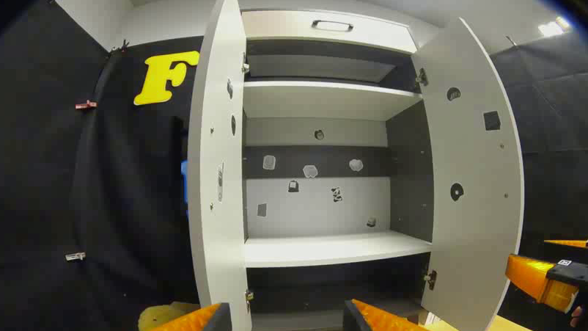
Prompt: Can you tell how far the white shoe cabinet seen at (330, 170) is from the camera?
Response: 77.6 centimeters.

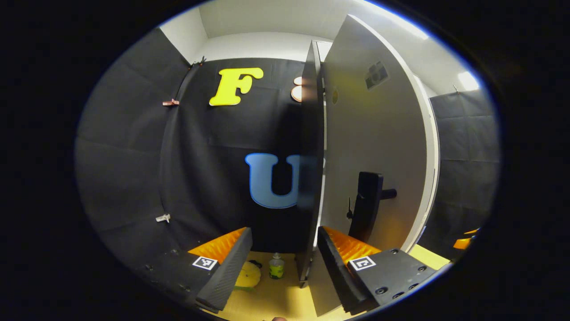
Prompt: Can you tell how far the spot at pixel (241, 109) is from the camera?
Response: 67.4 centimeters.

